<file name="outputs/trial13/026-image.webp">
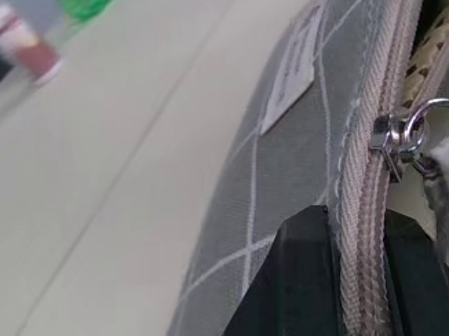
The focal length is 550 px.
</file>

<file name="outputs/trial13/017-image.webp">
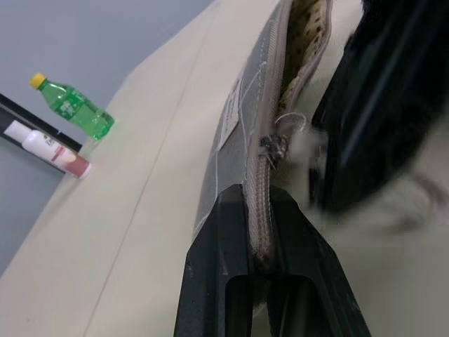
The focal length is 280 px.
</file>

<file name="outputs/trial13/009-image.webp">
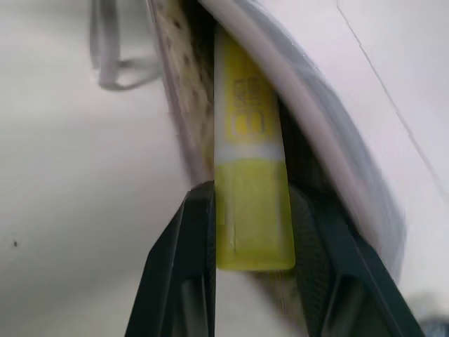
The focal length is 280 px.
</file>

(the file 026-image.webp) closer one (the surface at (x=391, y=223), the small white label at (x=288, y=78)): The surface at (x=391, y=223)
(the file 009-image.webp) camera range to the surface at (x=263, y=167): 9 cm
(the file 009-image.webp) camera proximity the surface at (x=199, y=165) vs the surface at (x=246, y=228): The surface at (x=246, y=228)
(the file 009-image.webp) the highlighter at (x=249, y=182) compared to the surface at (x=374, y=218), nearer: The surface at (x=374, y=218)
